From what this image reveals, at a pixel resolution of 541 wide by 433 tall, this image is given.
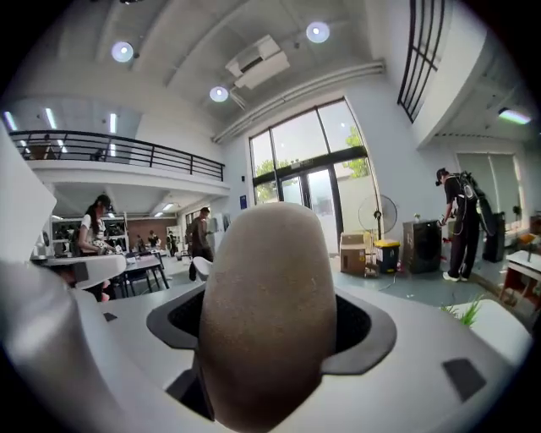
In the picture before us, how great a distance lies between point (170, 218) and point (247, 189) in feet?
14.918

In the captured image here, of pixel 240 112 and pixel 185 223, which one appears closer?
pixel 240 112

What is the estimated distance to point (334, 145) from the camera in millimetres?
2766

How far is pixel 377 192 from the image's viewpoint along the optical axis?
2.244m

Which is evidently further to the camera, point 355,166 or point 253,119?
point 253,119

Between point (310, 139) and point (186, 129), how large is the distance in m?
3.887

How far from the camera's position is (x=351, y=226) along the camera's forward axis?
8.880 ft

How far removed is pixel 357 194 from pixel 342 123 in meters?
1.909

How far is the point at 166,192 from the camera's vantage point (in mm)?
3334

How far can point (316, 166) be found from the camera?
3.031m

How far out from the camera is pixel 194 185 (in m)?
3.315

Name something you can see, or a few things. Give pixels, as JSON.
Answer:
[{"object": "case", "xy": [264, 313]}]

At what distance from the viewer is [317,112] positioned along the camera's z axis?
9.398 ft

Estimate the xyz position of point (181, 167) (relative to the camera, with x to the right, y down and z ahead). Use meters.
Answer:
(-2.506, -1.606, 3.216)

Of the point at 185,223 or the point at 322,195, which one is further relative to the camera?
the point at 185,223

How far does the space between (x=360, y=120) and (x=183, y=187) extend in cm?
478.4

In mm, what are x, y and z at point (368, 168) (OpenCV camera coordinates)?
(2401, -1232, 2403)

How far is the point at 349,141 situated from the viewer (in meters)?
2.553
